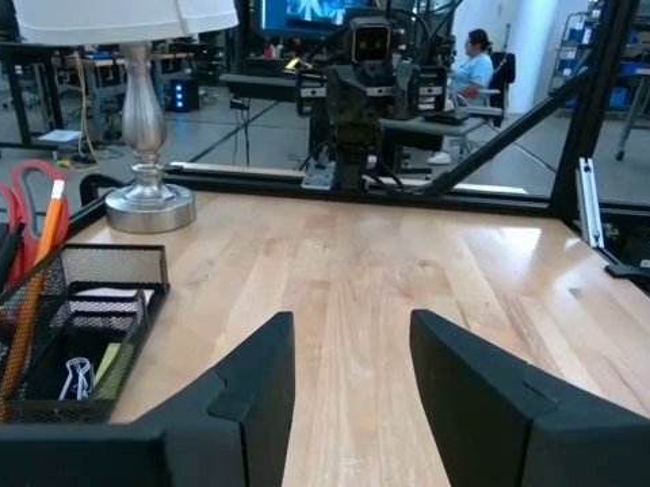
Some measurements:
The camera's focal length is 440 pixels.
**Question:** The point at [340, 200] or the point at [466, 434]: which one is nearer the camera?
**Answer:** the point at [466, 434]

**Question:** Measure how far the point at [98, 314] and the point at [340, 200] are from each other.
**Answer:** 18.6 inches

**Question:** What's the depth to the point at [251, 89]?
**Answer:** 53.7 inches

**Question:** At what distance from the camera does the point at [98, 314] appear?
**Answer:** 14.0 inches

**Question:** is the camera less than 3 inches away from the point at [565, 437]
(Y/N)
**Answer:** Y

